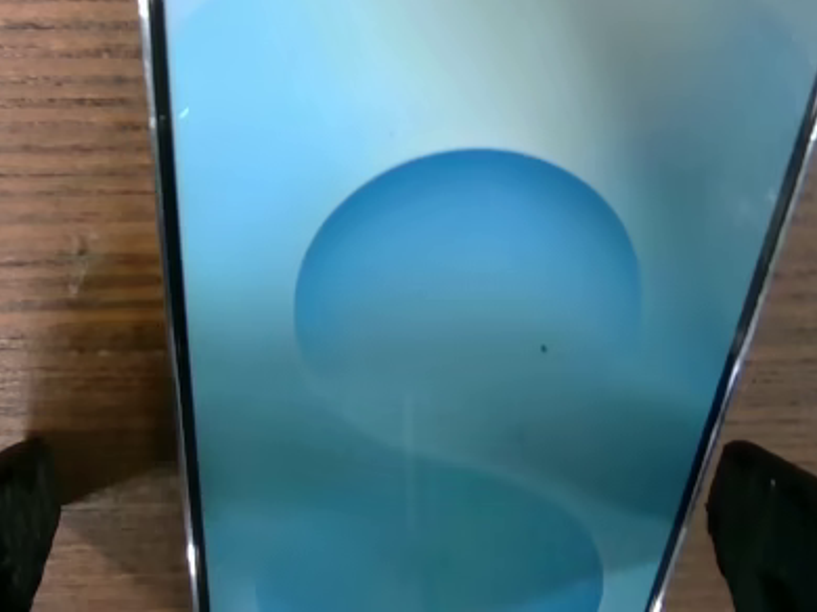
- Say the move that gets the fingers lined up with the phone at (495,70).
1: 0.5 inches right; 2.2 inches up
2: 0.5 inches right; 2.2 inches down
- 1
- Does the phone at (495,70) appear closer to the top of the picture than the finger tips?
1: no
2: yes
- 2
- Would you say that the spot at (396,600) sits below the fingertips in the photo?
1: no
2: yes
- 2
